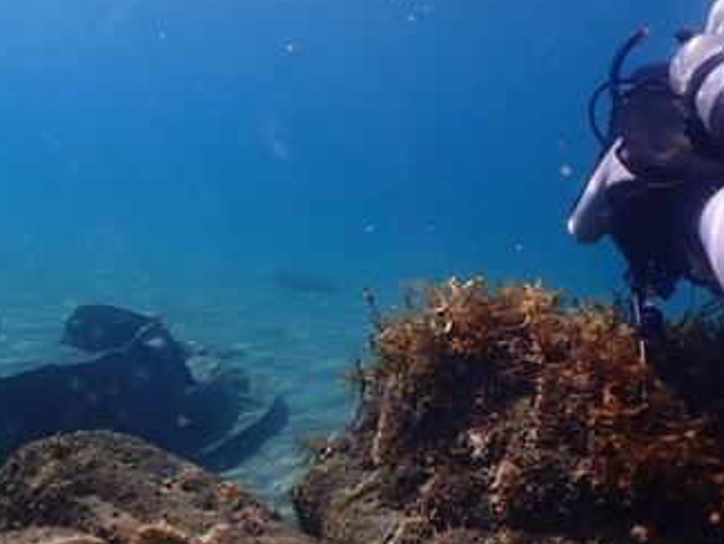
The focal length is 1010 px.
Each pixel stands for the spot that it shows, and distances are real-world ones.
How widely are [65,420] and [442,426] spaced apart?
7211mm

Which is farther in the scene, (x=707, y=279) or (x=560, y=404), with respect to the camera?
(x=707, y=279)

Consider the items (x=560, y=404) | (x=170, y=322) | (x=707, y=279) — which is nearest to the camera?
(x=560, y=404)

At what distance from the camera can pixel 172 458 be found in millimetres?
5911

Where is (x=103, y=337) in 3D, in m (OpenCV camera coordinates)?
(-4.48, 1.16, 17.03)

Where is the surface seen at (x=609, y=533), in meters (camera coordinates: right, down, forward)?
(1.13, 1.24, 5.07)

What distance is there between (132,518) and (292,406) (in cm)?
1125

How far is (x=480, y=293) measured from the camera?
242 inches

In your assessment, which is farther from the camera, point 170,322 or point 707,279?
point 170,322

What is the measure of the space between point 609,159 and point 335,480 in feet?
8.88

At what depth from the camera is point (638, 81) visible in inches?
280

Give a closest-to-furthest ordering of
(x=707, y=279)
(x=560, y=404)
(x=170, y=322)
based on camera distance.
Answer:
(x=560, y=404), (x=707, y=279), (x=170, y=322)

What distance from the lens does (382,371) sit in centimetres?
647

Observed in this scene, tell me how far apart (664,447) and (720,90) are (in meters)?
2.00

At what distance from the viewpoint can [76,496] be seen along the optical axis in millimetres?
5280

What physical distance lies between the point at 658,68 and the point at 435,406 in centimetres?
282

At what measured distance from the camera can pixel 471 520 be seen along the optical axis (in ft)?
17.6

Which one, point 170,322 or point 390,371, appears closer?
point 390,371

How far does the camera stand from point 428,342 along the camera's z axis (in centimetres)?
600

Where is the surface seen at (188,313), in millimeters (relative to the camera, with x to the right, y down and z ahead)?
(-5102, 1232, 29104)

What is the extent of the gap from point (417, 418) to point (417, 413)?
25 millimetres

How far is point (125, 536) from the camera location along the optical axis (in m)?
4.91

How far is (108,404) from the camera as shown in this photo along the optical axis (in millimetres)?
12243
